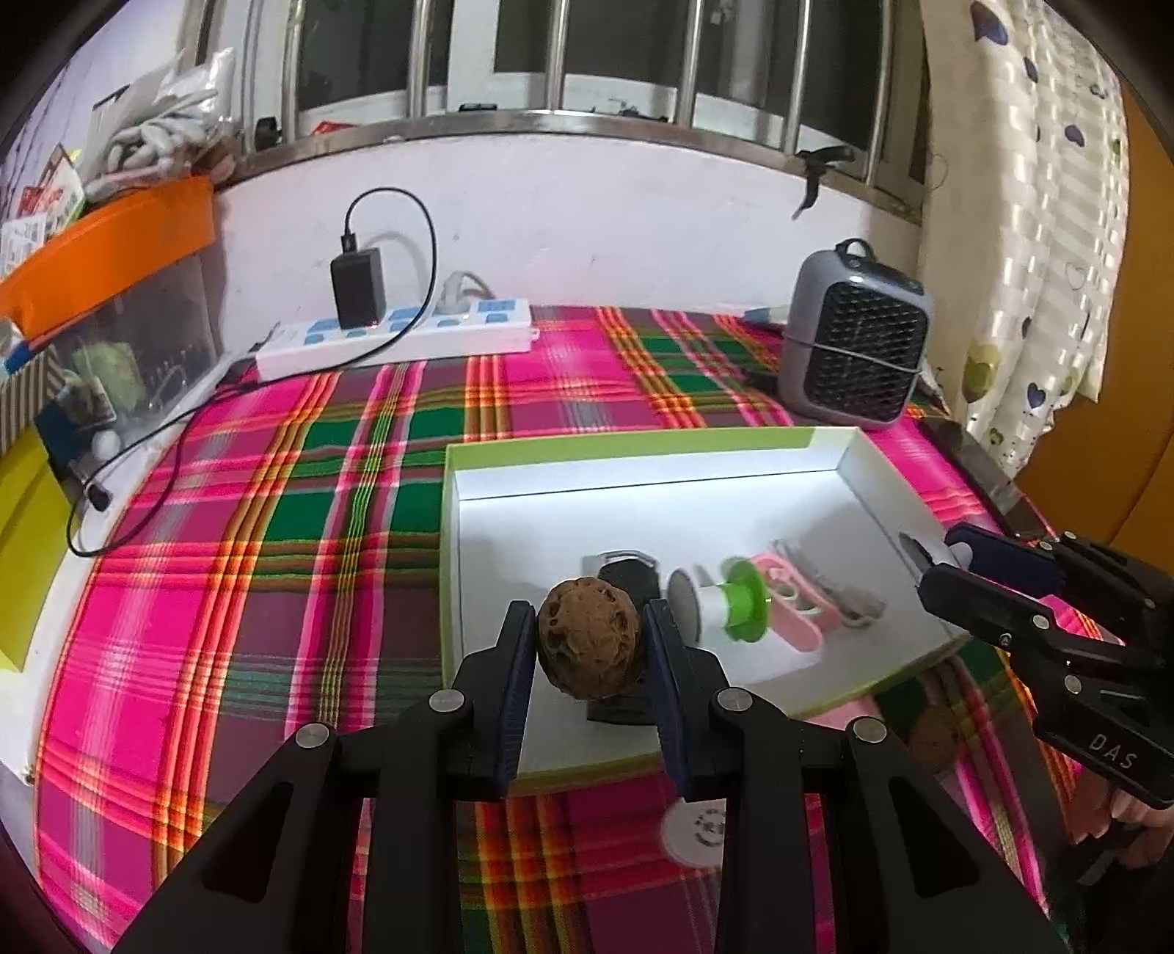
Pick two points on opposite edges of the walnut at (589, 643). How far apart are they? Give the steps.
Real size ≈ 3.2 cm
Edges: (580, 577), (597, 698)
Size in pixels = √((597 - 580)² + (698 - 577)²) = 122 px
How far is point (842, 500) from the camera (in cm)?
24.6
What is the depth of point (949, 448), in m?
0.306
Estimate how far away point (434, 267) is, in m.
0.403
